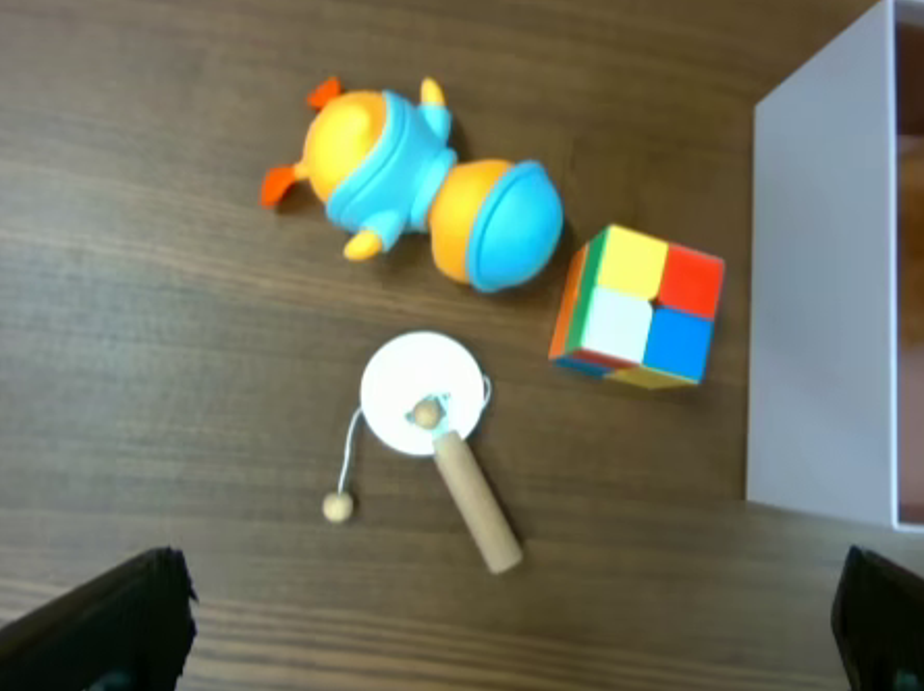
In the direction the gripper is pointing, how far off is the colour cube in m? Just the number.
0.158
How should I move, left or right, to get my gripper in line with the wooden handle?
left
Compute the distance along the gripper's forward axis from the finger tips to the wooden handle. (in m) Just the number.
0.149
Horizontal alignment with the colour cube requires moving which way, left or right?
right
